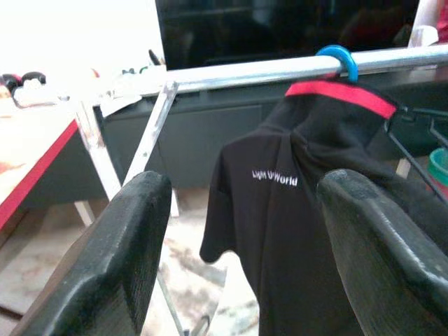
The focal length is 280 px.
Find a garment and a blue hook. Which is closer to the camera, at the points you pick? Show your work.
Garment: pixel (264, 216), depth ≈ 46.3 cm
Blue hook: pixel (338, 52), depth ≈ 27.6 cm
Comparison: 27.6 < 46.3
Answer: blue hook
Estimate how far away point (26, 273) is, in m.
1.101
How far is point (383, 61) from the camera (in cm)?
28.2
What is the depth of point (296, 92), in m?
0.349
